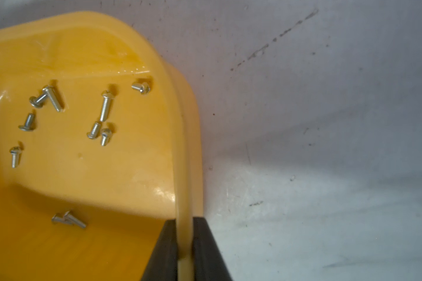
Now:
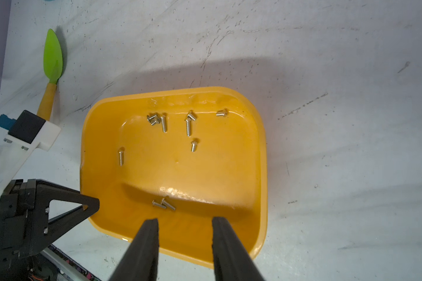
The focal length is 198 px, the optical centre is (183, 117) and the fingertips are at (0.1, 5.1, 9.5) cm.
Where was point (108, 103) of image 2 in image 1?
out of view
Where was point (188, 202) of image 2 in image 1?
[107, 211]
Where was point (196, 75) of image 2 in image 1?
[93, 2]
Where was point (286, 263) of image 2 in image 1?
out of view
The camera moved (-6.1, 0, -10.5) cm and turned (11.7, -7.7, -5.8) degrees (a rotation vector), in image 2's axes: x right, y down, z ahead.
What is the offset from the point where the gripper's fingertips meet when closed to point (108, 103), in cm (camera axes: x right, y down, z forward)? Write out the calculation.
Same point in image 1: out of view, so can't triangulate
Depth by eye ≈ 27.5 cm
Right of the camera ≈ -10.3 cm
Down from the camera ≈ -1.8 cm
Offset = (right, down, depth) - fingertips = (-10.3, -1.8, 27.5) - (0.1, 5.1, 9.5) = (-10.4, -6.9, 18.0) cm
Would the fingertips close on that exact spot? no
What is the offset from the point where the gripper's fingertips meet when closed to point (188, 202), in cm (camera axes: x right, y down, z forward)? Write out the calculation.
Same point in image 1: (107, 211)
Lens distortion: small
With the camera's turn undone = (107, 211) rotated by (-11.7, 7.7, 5.8) degrees = (117, 252)
Disparity in x = 117 - 188 = -71 px
Pixels from centre = 117 - 183 = -66 px
Depth = (focal length × move right - pixels from centre × move ahead) / disparity = (198 × (-6.1) - (-66) × (-10.5)) / (-71) = (-1207.8 - 693) / (-71) = -1900.8 / (-71) = 26.8 cm
Right of the camera ≈ 0.7 cm
Down from the camera ≈ 10.7 cm
Offset = (right, down, depth) - fingertips = (0.7, 10.7, 26.8) - (0.1, 5.1, 9.5) = (0.6, 5.6, 17.3) cm
Would the fingertips close on that exact spot? no
